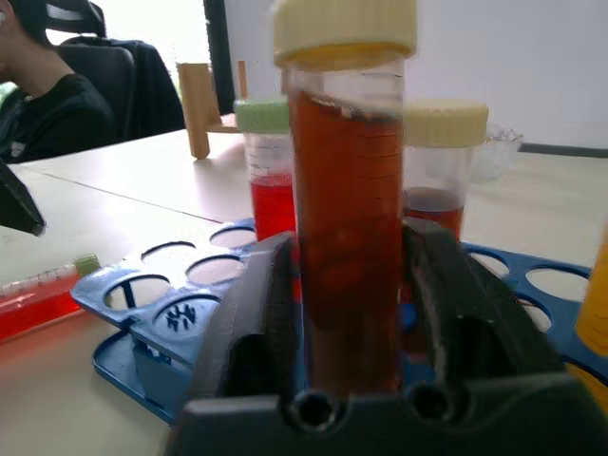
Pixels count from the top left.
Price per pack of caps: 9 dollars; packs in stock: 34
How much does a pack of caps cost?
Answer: 9 dollars
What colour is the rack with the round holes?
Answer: Blue
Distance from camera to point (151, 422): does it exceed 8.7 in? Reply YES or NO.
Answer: NO.
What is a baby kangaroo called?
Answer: A joey
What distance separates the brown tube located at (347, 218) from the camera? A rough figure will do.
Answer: The brown tube located at (347, 218) sits 3 in from the camera.
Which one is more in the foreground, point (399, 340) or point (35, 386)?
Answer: In the comparison between point (399, 340) and point (35, 386), the closer to the camera is point (399, 340).
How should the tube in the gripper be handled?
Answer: Grip it gently and keep it upright
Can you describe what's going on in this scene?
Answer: A dark gripper is holding a capped tube of liquid close to the camera, above a light-coloured table. Behind it are a rack with round holes and more capped tubes, one of them lying on the table. Part of a person in dark clothing can be seen in the background.
